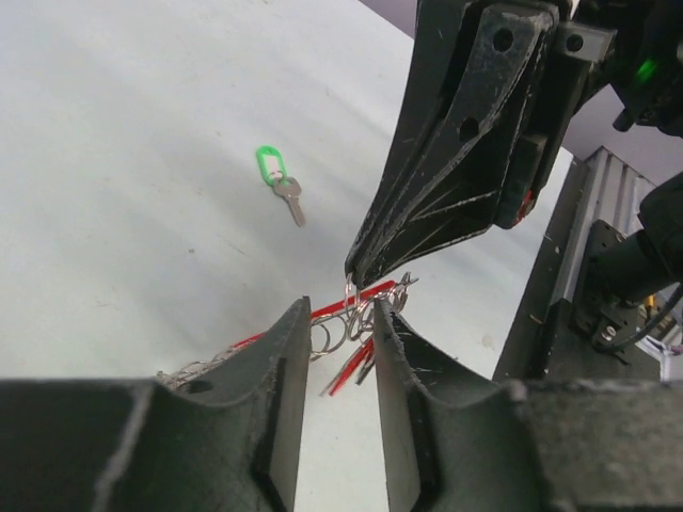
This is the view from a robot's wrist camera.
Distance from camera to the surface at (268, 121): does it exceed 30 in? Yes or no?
no

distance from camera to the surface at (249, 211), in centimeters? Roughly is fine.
Estimated at 35 cm.

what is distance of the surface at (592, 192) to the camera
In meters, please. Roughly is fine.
Looks like 0.58 m.

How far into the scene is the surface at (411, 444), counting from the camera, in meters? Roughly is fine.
0.06 m from the camera.

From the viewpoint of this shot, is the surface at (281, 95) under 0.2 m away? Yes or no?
no

